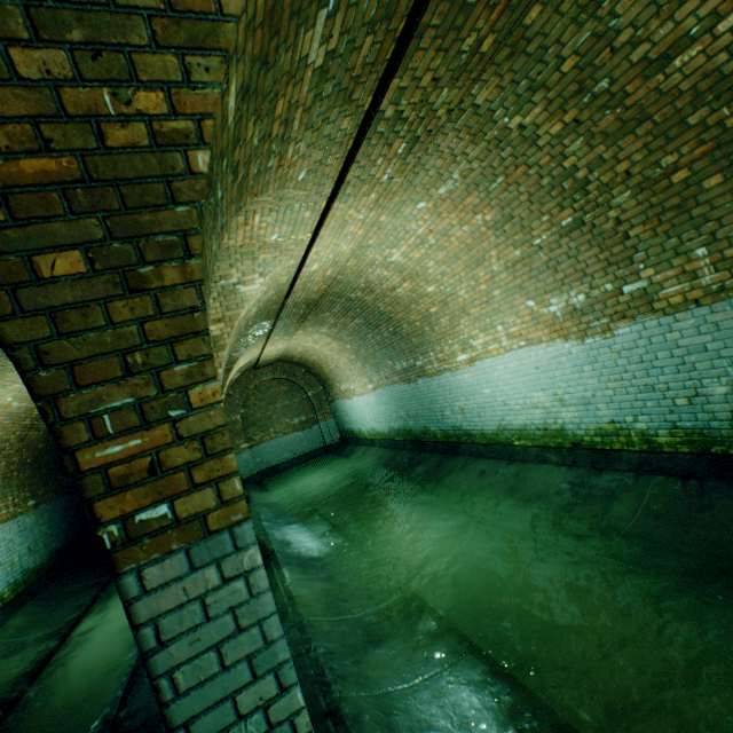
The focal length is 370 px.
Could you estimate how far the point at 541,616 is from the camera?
137 inches

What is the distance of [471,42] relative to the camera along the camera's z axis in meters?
2.68

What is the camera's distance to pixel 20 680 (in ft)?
17.7

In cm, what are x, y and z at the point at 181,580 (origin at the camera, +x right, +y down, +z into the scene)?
(-66, 76, 131)

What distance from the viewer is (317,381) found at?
1667cm

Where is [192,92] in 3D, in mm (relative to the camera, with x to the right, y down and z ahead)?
(-603, -953, 1273)

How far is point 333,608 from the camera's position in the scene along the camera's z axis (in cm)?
425

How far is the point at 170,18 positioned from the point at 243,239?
11.9ft

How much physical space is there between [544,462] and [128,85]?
6.54 meters

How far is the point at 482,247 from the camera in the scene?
539cm

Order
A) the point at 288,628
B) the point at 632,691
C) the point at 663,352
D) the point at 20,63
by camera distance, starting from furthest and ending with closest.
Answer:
the point at 663,352 → the point at 288,628 → the point at 632,691 → the point at 20,63

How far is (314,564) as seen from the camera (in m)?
5.70

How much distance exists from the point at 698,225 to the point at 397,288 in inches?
182

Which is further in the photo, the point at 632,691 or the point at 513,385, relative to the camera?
the point at 513,385

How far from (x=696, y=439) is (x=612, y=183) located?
2.93 meters

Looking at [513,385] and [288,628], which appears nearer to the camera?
[288,628]

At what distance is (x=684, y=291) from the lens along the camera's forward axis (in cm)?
375

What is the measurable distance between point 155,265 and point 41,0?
0.75 meters

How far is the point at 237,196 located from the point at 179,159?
110 cm

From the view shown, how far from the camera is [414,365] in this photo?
898 cm

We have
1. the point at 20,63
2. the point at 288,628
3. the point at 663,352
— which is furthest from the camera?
the point at 663,352

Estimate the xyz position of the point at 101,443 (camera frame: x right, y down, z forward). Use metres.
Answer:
(-0.92, 0.27, 1.27)
